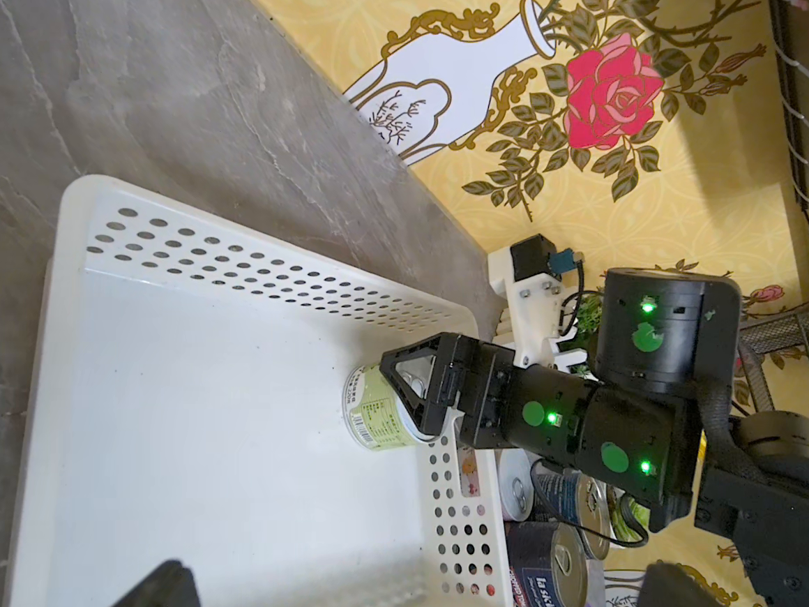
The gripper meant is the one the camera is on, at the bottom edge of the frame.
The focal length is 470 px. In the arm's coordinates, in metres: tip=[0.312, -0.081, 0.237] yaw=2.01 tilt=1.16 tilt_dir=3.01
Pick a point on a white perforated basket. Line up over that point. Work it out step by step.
White perforated basket: pixel (194, 456)
Spot straight below the gripper: (45, 564)
Gap right in the picture: about 0.065 m
Gap up in the picture: about 0.057 m
Picture right, in the arm's axes = (cos(yaw), sin(yaw)) = (cos(2.01), sin(2.01)) = (-0.425, 0.905)
Picture up, in the arm's axes = (-sin(yaw), cos(yaw)) = (-0.905, -0.425)
Move = gap right * picture right + gap up * picture up = 0.065 * (-0.425, 0.905) + 0.057 * (-0.905, -0.425) = (-0.079, 0.035) m
New position = tip + move = (0.312, -0.081) + (-0.079, 0.035) = (0.233, -0.046) m
Distance to move = sqrt((-0.079)^2 + 0.035^2) = 0.086 m
Already lined up (within 0.02 m)? 0.086 >= 0.02, so no
